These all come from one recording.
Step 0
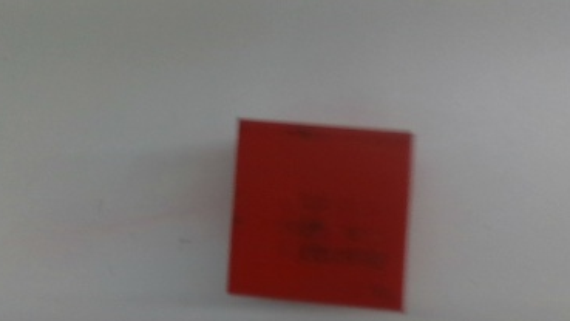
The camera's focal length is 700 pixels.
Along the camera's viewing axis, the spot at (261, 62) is 25.3 centimeters out.
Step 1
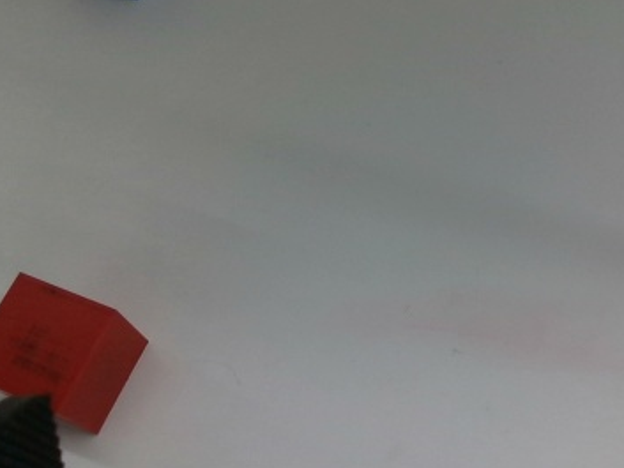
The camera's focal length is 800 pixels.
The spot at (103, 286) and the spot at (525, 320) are 21.8 centimeters apart.
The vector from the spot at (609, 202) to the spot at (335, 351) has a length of 16.5 centimeters.
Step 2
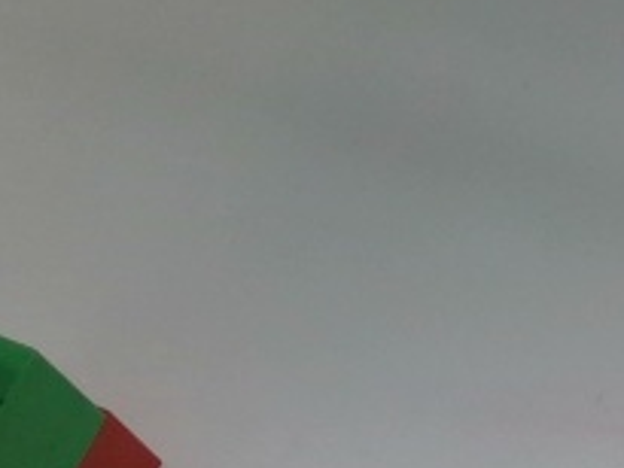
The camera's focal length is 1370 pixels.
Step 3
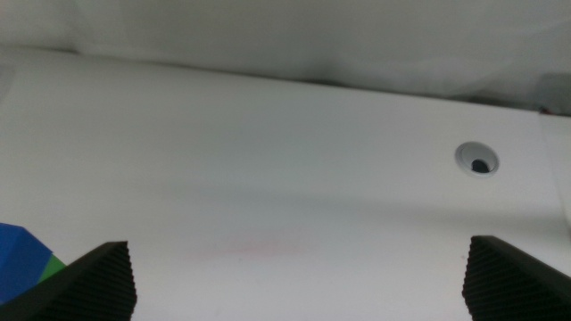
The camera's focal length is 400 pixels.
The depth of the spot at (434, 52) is 56.1 centimeters.
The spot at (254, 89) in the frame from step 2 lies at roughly 47.1 centimeters from the camera.
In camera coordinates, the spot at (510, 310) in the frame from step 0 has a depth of 24.2 centimeters.
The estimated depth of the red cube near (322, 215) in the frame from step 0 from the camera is 19.6 centimeters.
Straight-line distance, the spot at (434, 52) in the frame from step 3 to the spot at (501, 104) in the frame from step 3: 17.4 centimeters.
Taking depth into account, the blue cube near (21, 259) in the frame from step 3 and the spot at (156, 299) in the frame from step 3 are 15.3 centimeters apart.
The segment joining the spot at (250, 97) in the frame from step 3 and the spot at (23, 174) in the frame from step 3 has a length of 30.9 centimeters.
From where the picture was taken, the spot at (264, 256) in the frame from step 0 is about 19.7 centimeters away.
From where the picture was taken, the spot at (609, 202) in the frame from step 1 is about 41.7 centimeters away.
